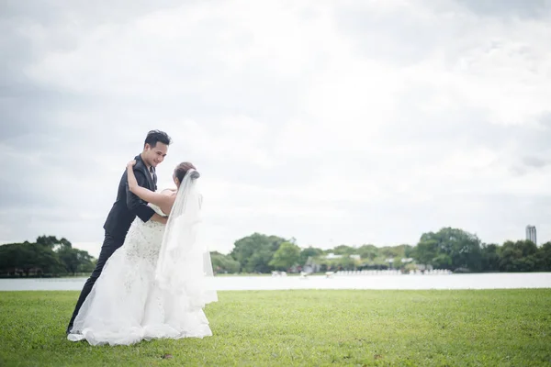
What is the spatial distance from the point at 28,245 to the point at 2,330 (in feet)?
220

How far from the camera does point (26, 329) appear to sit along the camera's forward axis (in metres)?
8.47

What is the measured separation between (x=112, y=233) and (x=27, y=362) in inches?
104

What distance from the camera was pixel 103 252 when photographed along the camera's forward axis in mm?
7719

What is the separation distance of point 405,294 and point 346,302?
5.42 metres

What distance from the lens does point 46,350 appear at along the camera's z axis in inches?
255

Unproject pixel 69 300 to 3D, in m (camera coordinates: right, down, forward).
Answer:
(-7.67, 4.36, 16.28)

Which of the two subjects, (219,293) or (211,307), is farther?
(219,293)

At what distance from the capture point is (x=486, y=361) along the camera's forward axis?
5730 millimetres

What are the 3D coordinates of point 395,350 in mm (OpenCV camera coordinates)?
(1738, 2431, 6348)

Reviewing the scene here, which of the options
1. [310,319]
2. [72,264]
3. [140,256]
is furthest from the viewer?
[72,264]

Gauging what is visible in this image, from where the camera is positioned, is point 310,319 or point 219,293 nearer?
point 310,319

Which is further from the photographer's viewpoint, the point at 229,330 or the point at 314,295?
the point at 314,295

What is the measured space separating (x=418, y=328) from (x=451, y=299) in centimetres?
762

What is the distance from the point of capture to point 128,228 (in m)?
7.82

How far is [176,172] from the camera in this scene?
7.59 metres

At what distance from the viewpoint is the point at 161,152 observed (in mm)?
7699

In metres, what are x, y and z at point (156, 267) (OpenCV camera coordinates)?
(-2.04, 1.44, 7.52)

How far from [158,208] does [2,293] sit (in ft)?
62.4

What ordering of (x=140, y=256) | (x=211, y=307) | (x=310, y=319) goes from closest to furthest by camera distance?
(x=140, y=256) < (x=310, y=319) < (x=211, y=307)

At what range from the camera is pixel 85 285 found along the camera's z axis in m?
7.54

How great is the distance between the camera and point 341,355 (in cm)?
598

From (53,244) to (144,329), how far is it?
234 ft
